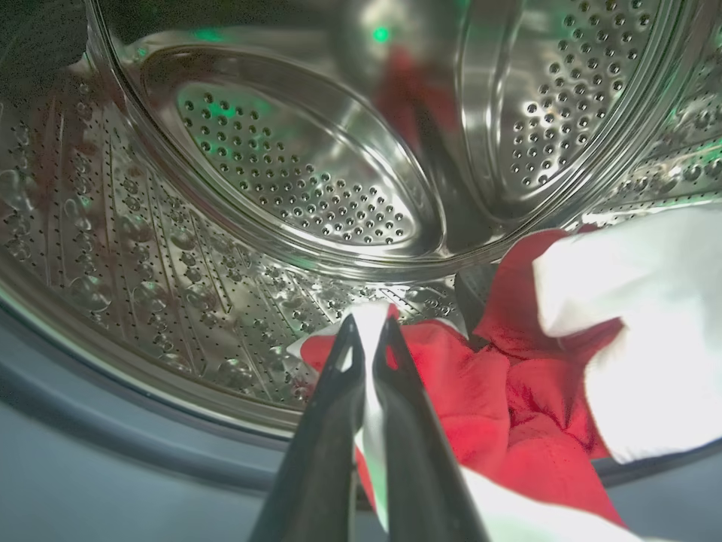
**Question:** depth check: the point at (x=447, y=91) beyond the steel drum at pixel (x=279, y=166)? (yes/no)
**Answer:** No.

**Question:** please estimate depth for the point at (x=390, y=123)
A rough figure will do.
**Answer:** The scene depth at the point at (x=390, y=123) is 383 millimetres.

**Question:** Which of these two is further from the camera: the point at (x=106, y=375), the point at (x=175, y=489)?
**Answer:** Of the point at (x=106, y=375) and the point at (x=175, y=489), the camera is farther from the point at (x=106, y=375).

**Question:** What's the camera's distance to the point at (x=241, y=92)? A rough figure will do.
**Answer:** In camera coordinates, the point at (x=241, y=92) has a depth of 375 millimetres.

